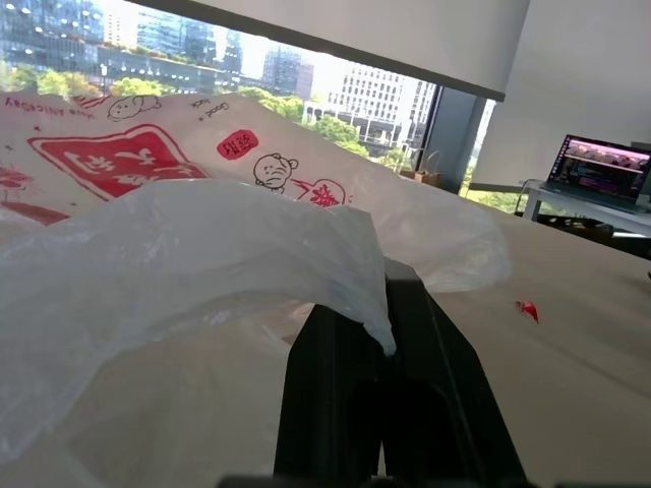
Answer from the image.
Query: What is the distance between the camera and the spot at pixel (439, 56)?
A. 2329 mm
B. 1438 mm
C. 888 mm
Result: C
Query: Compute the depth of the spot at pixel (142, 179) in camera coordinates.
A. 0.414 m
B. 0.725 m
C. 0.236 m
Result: C
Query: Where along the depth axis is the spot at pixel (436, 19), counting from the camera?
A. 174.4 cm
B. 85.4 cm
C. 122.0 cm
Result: B
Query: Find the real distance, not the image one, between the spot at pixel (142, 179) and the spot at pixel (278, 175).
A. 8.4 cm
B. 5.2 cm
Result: A
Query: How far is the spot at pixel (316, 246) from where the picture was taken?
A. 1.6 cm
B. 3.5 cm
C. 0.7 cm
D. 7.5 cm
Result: D
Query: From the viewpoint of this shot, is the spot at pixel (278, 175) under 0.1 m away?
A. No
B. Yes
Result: A
